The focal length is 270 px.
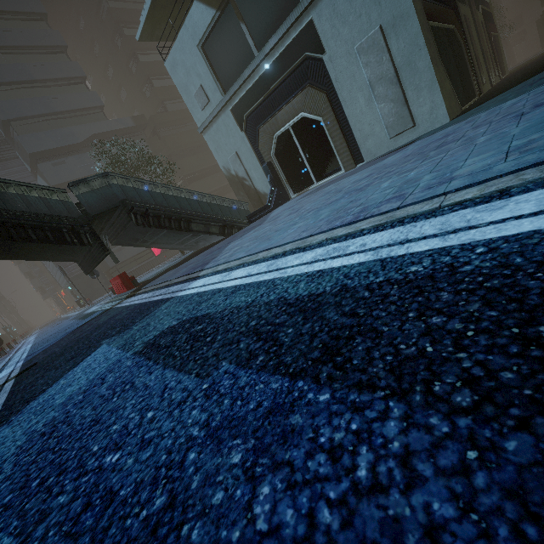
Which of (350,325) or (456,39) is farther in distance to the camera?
(456,39)

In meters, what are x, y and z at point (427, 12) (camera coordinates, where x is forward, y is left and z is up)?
(9.38, -5.38, 8.96)

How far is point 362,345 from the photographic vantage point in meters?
1.25

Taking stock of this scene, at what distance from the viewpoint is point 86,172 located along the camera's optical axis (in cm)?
2594

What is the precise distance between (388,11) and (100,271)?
102ft

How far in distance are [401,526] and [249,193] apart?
17360 mm

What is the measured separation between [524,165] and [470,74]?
1551cm

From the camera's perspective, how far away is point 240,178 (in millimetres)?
16859

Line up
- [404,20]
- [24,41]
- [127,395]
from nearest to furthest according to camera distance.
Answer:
[127,395], [404,20], [24,41]

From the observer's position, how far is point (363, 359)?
1.17 metres

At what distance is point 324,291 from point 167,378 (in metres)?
1.31

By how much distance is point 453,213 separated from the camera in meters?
2.18

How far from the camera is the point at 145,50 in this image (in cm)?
3331

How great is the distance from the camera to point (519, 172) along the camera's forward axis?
2.13 meters

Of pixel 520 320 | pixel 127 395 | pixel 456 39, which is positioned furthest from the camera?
pixel 456 39

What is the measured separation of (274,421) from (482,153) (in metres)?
3.71

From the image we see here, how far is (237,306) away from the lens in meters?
2.69

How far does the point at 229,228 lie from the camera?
1263 centimetres

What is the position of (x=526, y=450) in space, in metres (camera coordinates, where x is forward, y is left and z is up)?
(0.63, -0.59, -0.41)

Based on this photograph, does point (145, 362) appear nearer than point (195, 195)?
Yes

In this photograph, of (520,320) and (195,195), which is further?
(195,195)

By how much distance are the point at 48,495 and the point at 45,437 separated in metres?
0.95

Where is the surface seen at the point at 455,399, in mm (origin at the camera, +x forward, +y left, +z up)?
(818, -551, -385)
